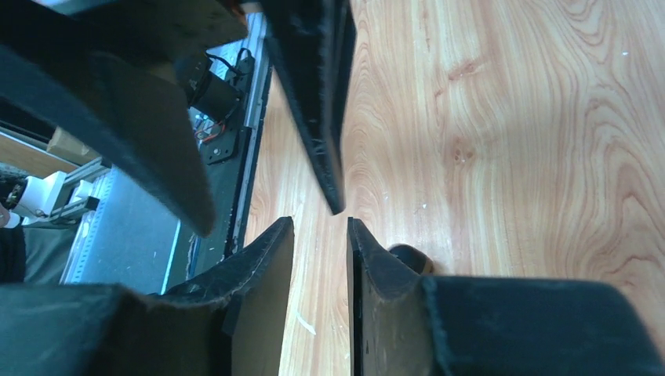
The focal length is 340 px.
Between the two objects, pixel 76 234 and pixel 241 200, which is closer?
pixel 241 200

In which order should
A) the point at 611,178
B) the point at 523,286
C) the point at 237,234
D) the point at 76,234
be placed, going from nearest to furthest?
1. the point at 523,286
2. the point at 611,178
3. the point at 237,234
4. the point at 76,234

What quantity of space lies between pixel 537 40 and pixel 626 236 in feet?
0.58

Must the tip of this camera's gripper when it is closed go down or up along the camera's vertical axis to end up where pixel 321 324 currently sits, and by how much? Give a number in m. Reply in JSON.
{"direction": "down", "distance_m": 0.113}

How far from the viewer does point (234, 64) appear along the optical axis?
608 mm

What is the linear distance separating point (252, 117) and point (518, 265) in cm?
41.2

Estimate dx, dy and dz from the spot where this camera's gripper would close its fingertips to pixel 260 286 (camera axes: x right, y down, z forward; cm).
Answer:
(-1.2, 0.8, -6.1)

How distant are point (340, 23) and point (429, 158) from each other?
0.22 m

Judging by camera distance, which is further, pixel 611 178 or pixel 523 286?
pixel 611 178

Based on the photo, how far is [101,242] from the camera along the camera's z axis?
691 millimetres

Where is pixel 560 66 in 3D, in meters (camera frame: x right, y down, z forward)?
(0.188, -0.098, 0.271)

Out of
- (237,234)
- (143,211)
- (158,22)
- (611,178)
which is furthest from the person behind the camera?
(143,211)

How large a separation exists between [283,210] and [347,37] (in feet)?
0.95

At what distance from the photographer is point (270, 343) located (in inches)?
4.00

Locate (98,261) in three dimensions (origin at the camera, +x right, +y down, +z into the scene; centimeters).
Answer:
(-46.2, 15.0, 66.7)

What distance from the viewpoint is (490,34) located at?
12.64 inches

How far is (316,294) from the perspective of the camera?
1.088 ft

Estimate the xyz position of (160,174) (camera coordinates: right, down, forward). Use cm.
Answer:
(-6.0, -0.4, 11.9)

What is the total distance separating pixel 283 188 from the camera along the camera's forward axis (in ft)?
1.38

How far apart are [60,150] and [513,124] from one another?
3984 millimetres

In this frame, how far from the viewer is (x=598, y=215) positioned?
0.22 m

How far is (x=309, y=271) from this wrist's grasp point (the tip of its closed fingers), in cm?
21.1

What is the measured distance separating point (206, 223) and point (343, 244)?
0.681 ft

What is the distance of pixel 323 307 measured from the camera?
322 millimetres

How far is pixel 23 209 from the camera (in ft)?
2.99

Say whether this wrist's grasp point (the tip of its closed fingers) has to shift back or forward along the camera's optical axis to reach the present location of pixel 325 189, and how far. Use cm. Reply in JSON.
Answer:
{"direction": "back", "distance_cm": 2.6}

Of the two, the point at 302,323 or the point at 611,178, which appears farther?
the point at 302,323
